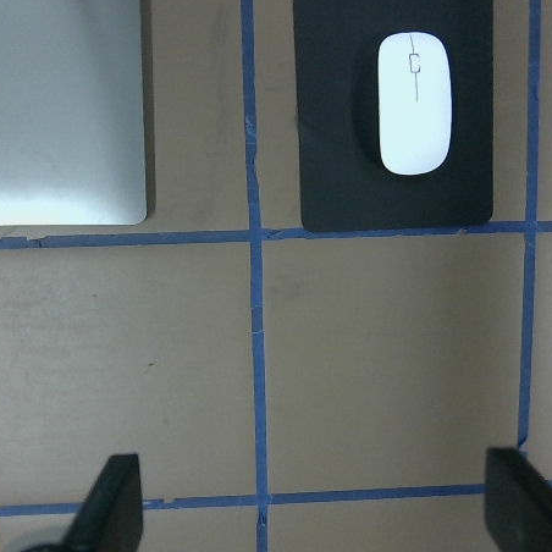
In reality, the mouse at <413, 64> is 5.8 centimetres wide.
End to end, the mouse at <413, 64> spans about 11.3 centimetres.
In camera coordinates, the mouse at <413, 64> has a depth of 44.9 centimetres.
